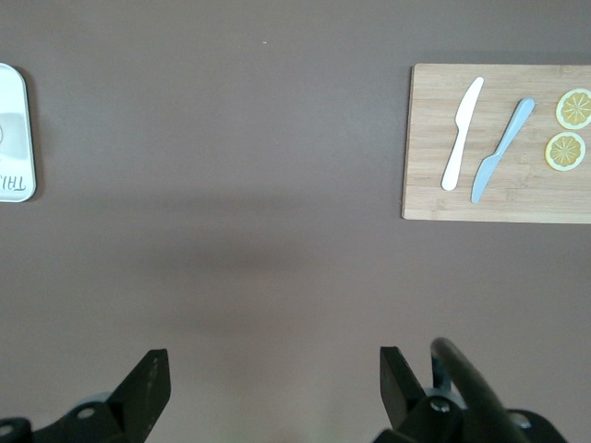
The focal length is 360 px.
Tell me how far into the scene the surface at (131, 349) sits, measured from the camera. I need it in cm.
Answer:
64.4
what is distance of the surface at (248, 392) to the camera
I need it in cm.
Answer:
65.0
Camera-to-surface at (323, 230) range (cm)?
Answer:
59.2
How far is the surface at (143, 71) to the surface at (329, 297) (cm)?
Answer:
47.4
From where this photo was taken, how far away is the surface at (528, 328) (cm)?
Answer:
60.8
What's the range from the camera to the surface at (143, 71) (cm)?
Answer:
55.8
What's the camera's distance to the surface at (143, 194) (cm)?
Answer:
59.3
